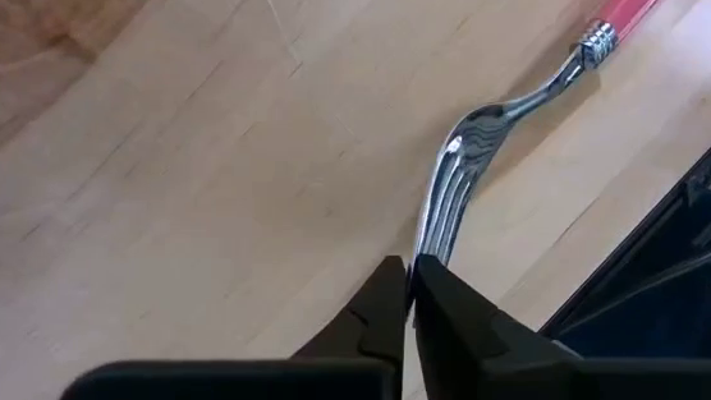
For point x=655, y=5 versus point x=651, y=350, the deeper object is point x=651, y=350.
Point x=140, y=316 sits 10.6 cm from the camera.
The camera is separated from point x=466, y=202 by 13.5 cm.
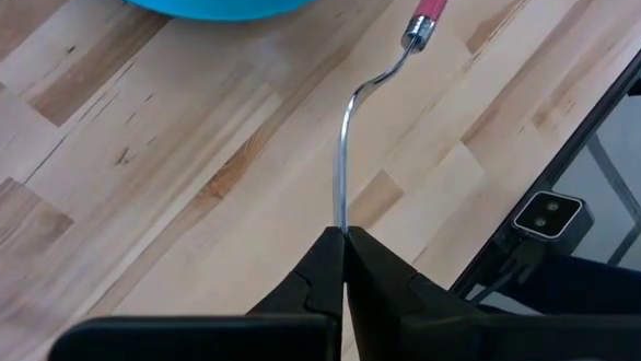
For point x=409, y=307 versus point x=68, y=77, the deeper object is point x=68, y=77.
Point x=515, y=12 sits 31.5 cm from the camera.
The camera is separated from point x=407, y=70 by 28.8 cm.
